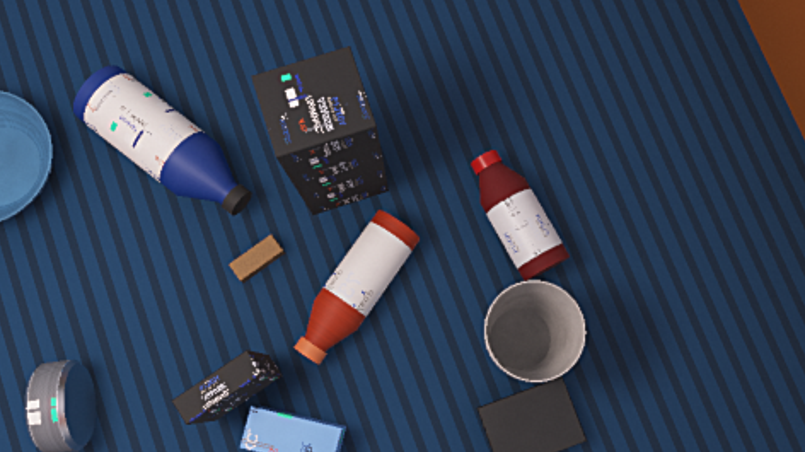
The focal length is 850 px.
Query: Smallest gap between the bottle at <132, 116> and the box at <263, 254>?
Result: 36 millimetres
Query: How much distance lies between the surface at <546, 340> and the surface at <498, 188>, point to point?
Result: 162 millimetres
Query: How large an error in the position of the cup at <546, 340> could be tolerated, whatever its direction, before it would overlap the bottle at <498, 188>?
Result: 21 millimetres
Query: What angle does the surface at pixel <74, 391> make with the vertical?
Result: 0°
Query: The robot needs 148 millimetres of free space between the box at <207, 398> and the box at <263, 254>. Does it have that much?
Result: no
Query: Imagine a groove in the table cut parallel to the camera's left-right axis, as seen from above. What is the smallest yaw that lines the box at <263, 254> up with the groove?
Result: 36°
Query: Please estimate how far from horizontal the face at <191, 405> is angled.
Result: 1°
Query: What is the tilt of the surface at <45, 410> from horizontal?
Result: 4°
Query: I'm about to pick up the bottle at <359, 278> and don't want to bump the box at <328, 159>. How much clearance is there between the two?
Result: 22 millimetres
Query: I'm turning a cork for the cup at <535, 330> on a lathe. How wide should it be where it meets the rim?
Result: 86 millimetres
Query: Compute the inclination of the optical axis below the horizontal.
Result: 79°
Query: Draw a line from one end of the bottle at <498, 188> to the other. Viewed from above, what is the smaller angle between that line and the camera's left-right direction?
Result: 62°
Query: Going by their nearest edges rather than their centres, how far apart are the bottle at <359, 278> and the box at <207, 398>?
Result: 28 millimetres
